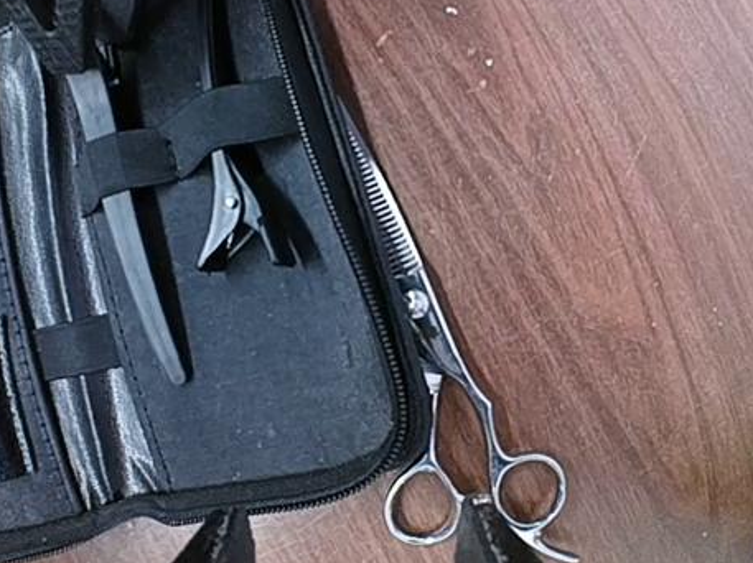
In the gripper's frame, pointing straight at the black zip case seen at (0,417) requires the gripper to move down.
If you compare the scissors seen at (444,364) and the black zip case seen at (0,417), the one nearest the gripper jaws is the scissors.
